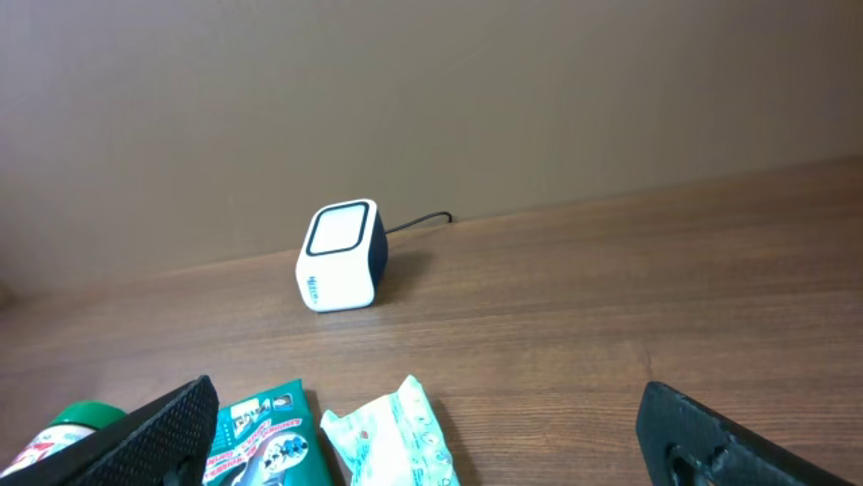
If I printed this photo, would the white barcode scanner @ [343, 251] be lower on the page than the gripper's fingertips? Nope.
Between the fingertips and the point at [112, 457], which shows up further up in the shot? In the shot, the fingertips appear further up.
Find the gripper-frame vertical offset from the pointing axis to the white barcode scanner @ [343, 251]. Move 6in down.
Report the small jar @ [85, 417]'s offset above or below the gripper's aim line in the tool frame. Go 8in down.
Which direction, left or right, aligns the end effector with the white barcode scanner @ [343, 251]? left
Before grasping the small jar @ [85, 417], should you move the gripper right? Nope
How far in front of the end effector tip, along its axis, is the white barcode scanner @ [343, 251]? Around 14in to go.
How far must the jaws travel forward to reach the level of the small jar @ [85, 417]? Roughly 7in ahead of the tips.
